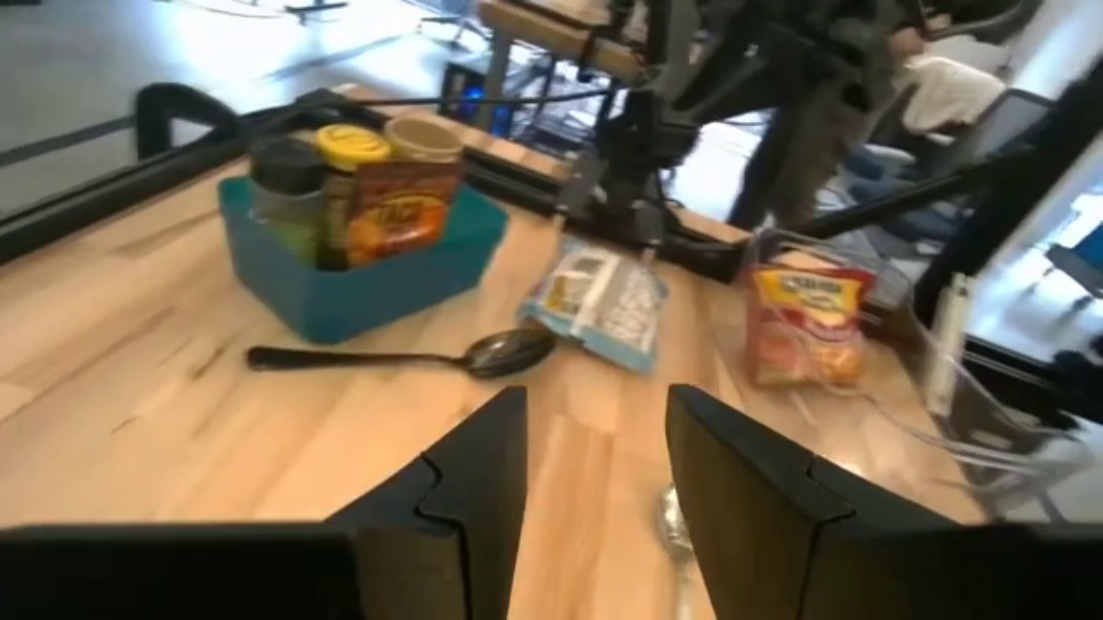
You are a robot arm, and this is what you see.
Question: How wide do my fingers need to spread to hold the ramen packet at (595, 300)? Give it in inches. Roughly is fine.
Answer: About 4 in.

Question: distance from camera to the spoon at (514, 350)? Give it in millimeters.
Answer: About 396 mm.

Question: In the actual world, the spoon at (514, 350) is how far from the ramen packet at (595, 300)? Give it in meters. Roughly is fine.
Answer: About 0.09 m.

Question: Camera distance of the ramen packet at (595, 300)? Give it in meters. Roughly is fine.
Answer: About 0.45 m.

